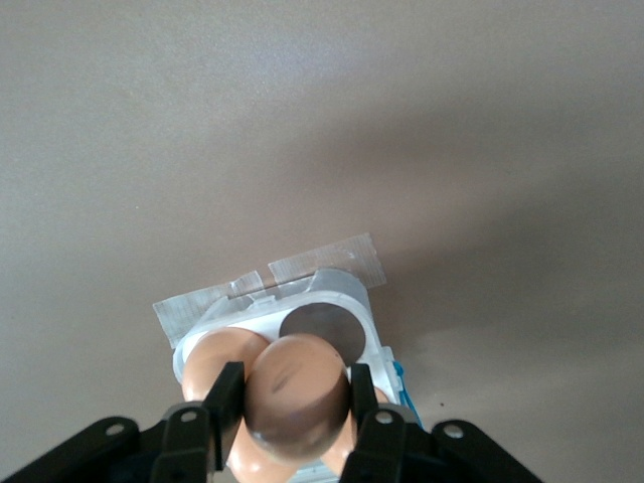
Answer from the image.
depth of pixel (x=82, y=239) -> 21.6 centimetres
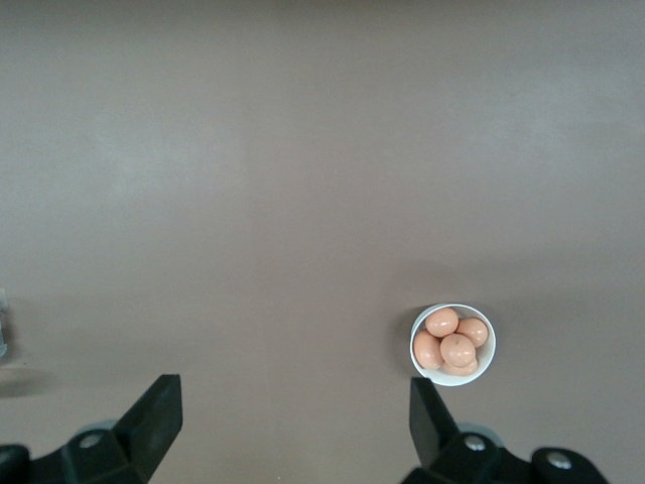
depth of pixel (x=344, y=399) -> 59.1 centimetres
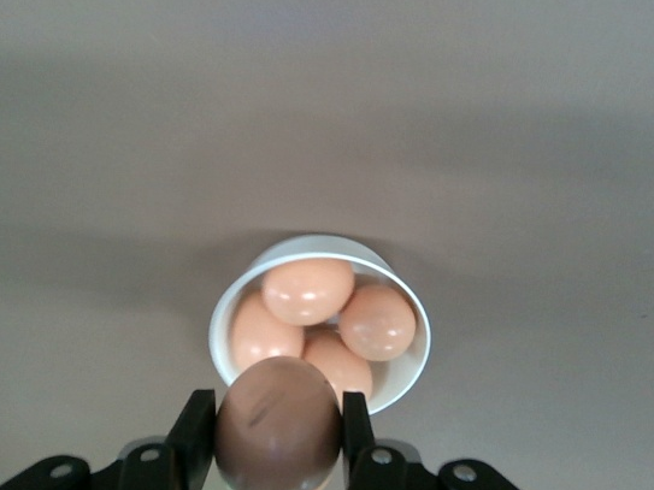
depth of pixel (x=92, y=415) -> 33.5 centimetres
